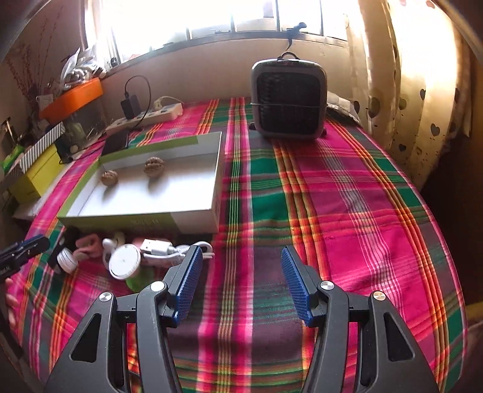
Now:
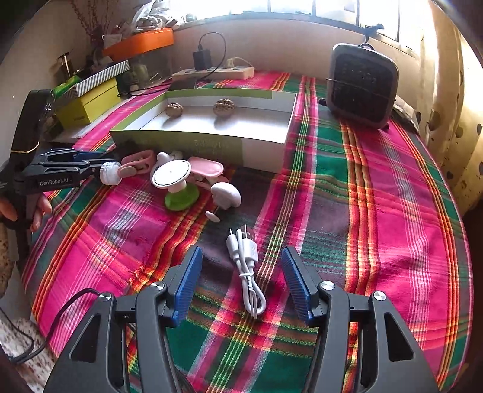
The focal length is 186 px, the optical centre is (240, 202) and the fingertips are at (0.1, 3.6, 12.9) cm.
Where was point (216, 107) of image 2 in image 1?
[146, 169]
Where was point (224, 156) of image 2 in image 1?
[162, 226]
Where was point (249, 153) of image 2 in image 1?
[182, 223]
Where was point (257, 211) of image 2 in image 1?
[204, 280]
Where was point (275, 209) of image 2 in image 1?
[220, 273]
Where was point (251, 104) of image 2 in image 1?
[179, 153]
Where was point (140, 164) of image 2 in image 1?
[90, 250]
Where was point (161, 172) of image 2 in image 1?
[114, 262]
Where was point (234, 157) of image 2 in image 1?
[171, 226]
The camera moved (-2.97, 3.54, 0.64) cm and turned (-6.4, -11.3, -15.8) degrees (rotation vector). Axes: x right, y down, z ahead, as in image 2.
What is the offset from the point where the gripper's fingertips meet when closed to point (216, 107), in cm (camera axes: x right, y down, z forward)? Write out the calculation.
Match in image 1: (146, 169)
Lens distortion: too large to triangulate
Depth ≈ 24.2 cm
Right of the camera ≈ -3.5 cm
Down from the camera ≈ -13.7 cm
From the fingertips = (right, down, depth) - fingertips = (-3.5, -13.7, 24.2) - (0.1, 3.6, 12.9) = (-3.6, -17.3, 11.3) cm
Is that point where the fingertips would close? no
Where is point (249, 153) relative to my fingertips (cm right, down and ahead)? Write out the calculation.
Match in image 1: (182, 223)
Lens distortion: small
Without the rotation = (182, 223) rotated by (6.4, 11.3, 15.8) degrees = (220, 191)
Parallax in y = 191 - 153 = 38 px
Pixels from centre = 191 - 202 = -11 px
Depth = (focal length × move down - pixels from centre × move ahead) / parallax = (186 × 3.54 - (-11) × 0.64) / 38 = (658.44 - (-7.04)) / 38 = 665.48 / 38 = 17.5 cm
Right of the camera = (x - centre x) × depth / focal length = (249 - 240) × 17.5 / 186 = 0.8 cm
Down from the camera = (y - centre y) × depth / focal length = (153 - 202) × 17.5 / 186 = -4.6 cm
From the fingertips = (right, down, depth) - fingertips = (0.8, -4.6, 17.5) - (0.1, 3.6, 12.9) = (0.7, -8.2, 4.6) cm
Is that point where the fingertips would close? no
